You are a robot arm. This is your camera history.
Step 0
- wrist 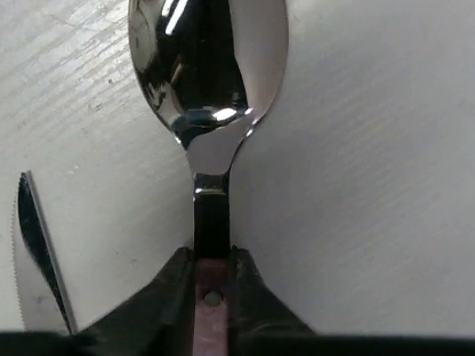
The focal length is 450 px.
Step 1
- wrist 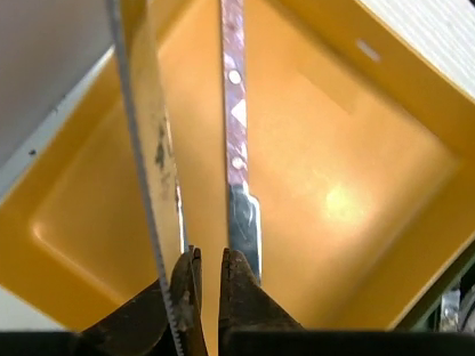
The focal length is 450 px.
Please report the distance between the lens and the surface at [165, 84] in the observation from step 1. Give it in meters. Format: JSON {"estimate_m": 0.25}
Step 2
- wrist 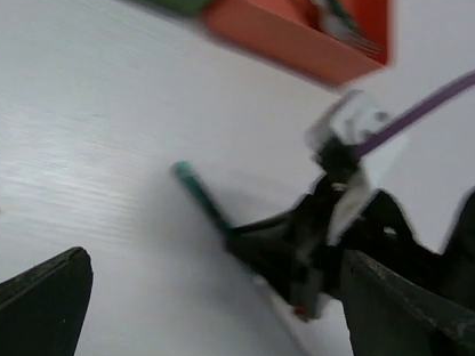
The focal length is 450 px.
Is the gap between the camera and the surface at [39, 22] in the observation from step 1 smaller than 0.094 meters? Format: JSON {"estimate": false}
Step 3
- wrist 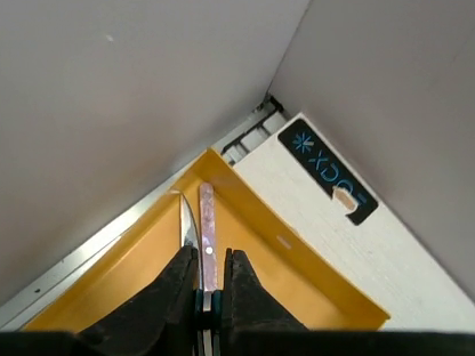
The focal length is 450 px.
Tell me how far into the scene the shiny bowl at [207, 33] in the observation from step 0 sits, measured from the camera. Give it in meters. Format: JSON {"estimate_m": 0.12}
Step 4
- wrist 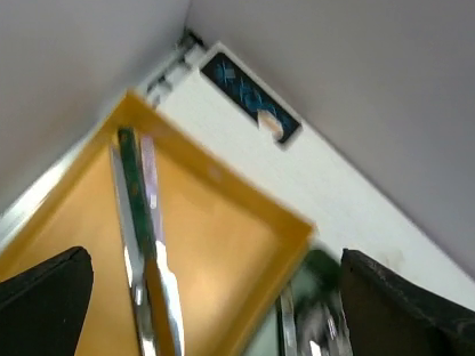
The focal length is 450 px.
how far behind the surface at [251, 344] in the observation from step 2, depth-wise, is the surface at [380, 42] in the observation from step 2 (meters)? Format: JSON {"estimate_m": 0.09}
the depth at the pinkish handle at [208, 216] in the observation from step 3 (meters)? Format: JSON {"estimate_m": 0.38}
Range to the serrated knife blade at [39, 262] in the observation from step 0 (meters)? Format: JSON {"estimate_m": 0.15}
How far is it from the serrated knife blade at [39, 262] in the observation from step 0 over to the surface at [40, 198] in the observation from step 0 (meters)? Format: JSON {"estimate_m": 0.02}
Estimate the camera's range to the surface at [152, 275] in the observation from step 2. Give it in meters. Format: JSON {"estimate_m": 0.34}
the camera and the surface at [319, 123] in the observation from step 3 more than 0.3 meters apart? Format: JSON {"estimate": true}
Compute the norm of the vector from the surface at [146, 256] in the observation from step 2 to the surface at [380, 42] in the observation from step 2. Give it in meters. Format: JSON {"estimate_m": 0.32}
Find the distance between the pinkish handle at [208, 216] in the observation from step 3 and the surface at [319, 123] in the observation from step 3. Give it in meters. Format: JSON {"estimate_m": 0.14}
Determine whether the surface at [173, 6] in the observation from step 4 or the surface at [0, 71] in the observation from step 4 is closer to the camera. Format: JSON {"estimate": "surface at [0, 71] in the observation from step 4"}
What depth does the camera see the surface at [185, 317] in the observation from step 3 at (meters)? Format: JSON {"estimate_m": 0.09}
